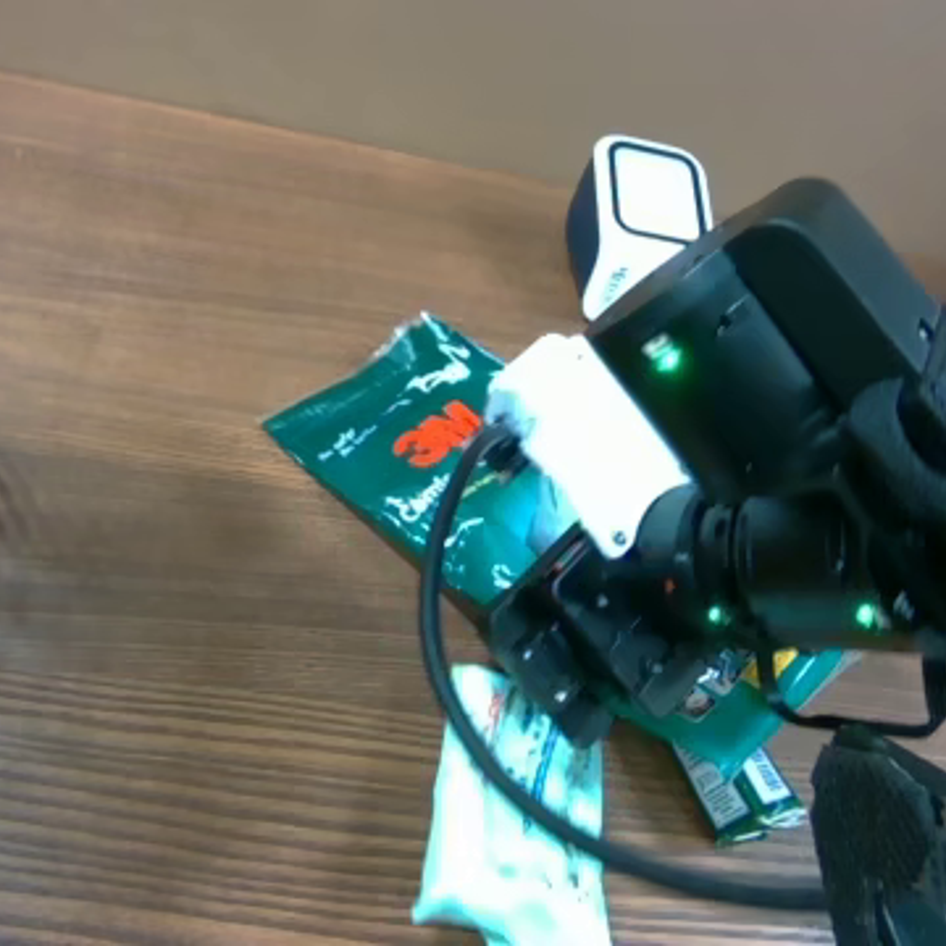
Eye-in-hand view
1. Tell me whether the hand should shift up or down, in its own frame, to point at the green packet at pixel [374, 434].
Down.
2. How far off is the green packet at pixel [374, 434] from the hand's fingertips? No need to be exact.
38 cm.
